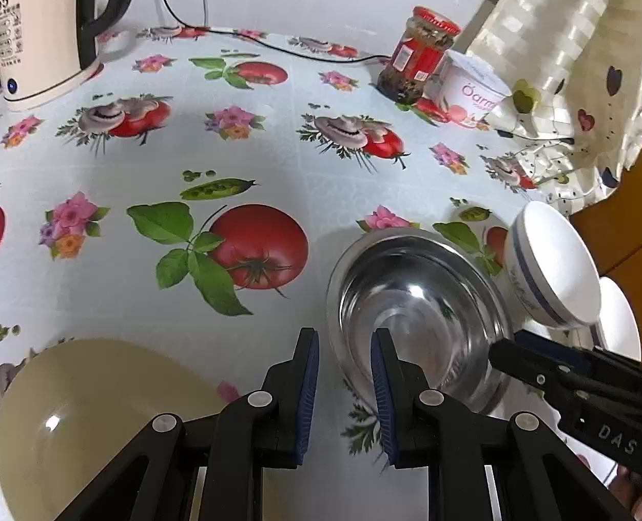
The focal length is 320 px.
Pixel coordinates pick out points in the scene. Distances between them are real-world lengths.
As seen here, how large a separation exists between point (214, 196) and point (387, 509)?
0.24 m

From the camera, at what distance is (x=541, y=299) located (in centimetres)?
17.5

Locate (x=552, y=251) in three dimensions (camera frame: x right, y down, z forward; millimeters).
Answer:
(208, -8, 229)

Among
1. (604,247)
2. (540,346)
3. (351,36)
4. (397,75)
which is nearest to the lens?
(540,346)

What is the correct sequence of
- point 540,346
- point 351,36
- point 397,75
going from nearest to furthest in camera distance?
point 540,346 → point 397,75 → point 351,36

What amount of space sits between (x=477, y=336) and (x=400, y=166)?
0.631 ft

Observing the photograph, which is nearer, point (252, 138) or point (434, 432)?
point (434, 432)

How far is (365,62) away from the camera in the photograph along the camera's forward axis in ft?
1.41

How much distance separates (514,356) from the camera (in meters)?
0.14

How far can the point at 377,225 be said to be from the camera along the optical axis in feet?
0.81

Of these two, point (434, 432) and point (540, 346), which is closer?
point (434, 432)

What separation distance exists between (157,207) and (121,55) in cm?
30.0

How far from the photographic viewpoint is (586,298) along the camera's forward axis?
199 millimetres

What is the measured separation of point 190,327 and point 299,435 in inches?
4.71

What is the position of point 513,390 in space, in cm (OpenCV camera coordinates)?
(15.2, 10.5, 20.2)

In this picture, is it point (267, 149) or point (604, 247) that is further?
point (604, 247)

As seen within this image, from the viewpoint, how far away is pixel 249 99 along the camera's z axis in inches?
11.55

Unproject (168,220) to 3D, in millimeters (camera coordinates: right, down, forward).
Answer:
(-105, -27, 198)

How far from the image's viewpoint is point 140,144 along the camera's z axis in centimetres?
22.5

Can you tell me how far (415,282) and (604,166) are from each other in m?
0.60

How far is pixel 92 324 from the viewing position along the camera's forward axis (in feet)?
0.49

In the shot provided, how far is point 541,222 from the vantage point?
219 mm

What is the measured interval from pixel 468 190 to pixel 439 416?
30.7 centimetres
